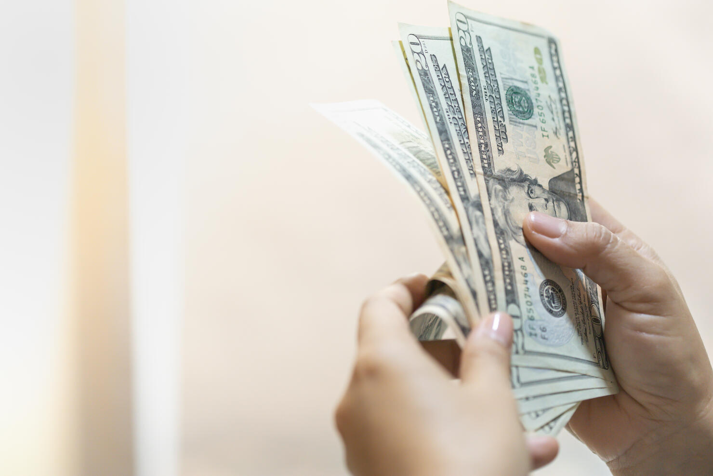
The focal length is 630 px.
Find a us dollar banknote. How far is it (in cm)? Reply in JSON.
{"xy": [450, 141], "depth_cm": 26.6}
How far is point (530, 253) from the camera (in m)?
0.27
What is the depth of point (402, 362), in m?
0.20
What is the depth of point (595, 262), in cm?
26.5
